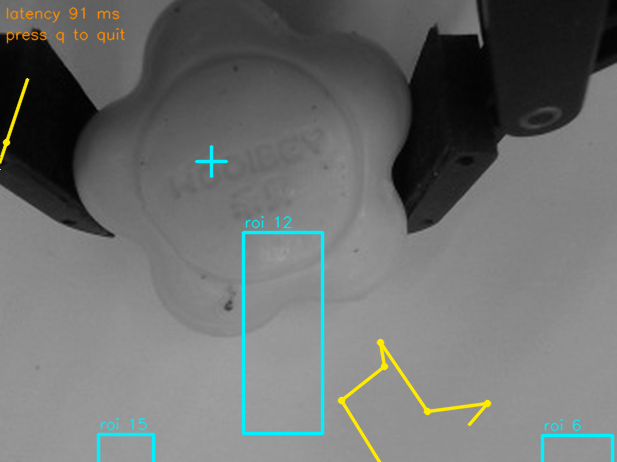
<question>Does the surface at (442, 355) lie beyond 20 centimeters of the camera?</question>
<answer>No.</answer>
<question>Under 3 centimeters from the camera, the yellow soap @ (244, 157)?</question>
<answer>No.</answer>
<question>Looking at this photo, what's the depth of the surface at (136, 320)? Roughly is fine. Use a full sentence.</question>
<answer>The surface at (136, 320) has a depth from the camera of 11 centimeters.</answer>
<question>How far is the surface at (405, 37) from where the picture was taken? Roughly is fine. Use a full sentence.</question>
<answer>Relative to the camera, the surface at (405, 37) sits at a depth of 10 centimeters.</answer>
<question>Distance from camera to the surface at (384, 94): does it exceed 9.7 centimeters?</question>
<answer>No.</answer>
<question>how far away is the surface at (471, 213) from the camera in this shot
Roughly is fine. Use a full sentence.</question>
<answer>The distance between the lens and the surface at (471, 213) is 11 centimeters.</answer>
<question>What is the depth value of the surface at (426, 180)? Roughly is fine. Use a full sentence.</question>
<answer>The surface at (426, 180) has a depth from the camera of 7 centimeters.</answer>
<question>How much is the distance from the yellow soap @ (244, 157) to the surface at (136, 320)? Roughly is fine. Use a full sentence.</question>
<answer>From the yellow soap @ (244, 157) to the surface at (136, 320) it is 7 centimeters.</answer>
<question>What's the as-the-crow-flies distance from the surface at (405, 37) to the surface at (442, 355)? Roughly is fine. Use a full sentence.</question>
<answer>The direct distance between the surface at (405, 37) and the surface at (442, 355) works out to 8 centimeters.</answer>
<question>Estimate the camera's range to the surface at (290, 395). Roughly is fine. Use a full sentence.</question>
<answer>The distance from the camera to the surface at (290, 395) is 11 centimeters.</answer>
